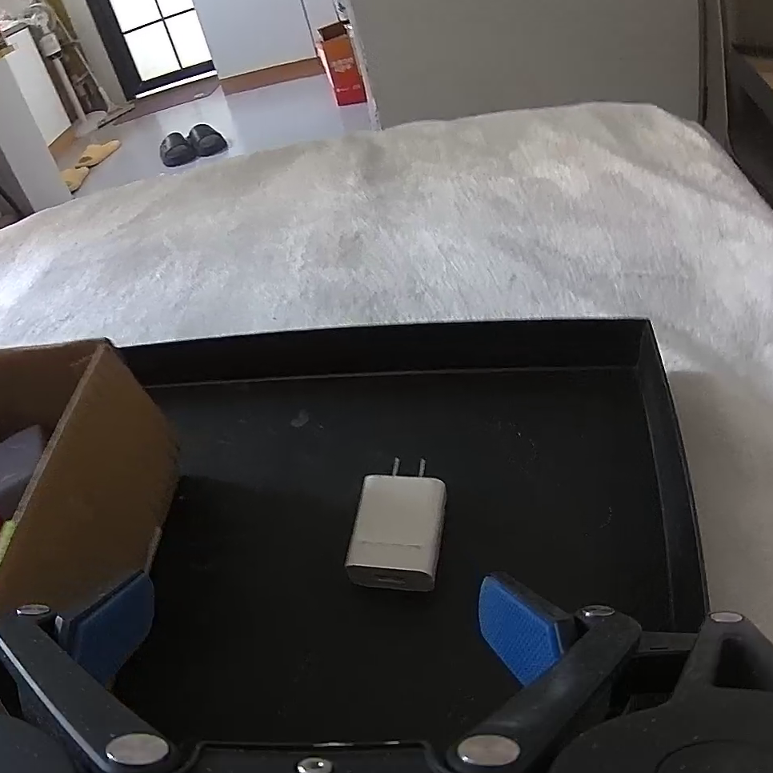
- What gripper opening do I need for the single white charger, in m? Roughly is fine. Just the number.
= 0.04
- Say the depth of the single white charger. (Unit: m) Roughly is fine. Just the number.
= 0.24
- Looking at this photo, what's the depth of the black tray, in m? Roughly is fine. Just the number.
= 0.24
